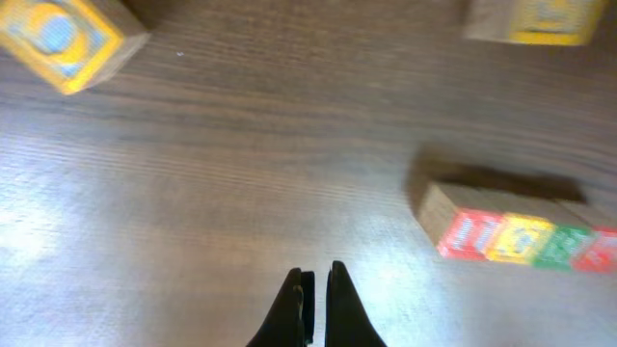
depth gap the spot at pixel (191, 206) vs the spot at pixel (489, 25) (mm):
40
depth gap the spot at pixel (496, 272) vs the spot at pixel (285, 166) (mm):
60
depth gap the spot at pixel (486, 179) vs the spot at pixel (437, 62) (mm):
37
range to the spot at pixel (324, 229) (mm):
192
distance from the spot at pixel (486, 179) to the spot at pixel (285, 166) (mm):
122
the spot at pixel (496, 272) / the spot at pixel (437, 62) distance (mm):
166
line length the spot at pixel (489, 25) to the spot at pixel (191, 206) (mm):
169
